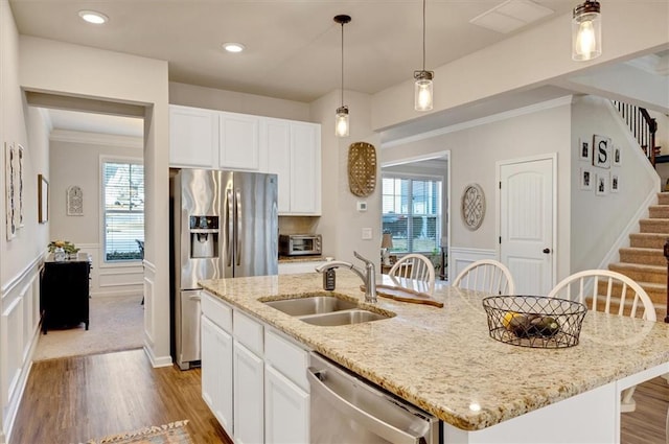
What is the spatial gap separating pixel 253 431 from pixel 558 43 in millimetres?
3088

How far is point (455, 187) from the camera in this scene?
644 cm

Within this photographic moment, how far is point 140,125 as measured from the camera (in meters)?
6.52

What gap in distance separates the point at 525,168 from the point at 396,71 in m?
2.37

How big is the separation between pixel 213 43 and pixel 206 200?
130 cm

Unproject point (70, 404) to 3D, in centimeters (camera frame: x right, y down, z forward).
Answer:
(-184, 127, 304)

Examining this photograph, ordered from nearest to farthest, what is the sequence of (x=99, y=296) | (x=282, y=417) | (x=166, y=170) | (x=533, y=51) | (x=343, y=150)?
(x=282, y=417) → (x=533, y=51) → (x=166, y=170) → (x=343, y=150) → (x=99, y=296)

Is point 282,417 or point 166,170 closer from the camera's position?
point 282,417

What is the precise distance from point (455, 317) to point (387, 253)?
6.44m

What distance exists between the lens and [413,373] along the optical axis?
116 centimetres

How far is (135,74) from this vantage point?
3738mm

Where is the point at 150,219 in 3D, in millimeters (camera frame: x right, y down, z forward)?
(-1716, -19, 4062)

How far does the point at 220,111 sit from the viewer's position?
4.46 meters

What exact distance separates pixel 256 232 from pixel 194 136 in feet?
3.53

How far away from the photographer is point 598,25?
1675 mm

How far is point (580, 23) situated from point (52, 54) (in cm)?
364

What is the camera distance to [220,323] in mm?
2484

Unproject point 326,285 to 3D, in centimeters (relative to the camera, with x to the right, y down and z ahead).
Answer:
(-5, 37, 253)

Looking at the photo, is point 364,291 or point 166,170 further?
point 166,170

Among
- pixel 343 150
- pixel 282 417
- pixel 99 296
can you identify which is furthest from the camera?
pixel 99 296

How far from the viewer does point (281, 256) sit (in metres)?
4.71

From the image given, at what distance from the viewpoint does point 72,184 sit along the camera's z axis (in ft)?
23.1

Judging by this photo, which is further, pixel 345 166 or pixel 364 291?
pixel 345 166
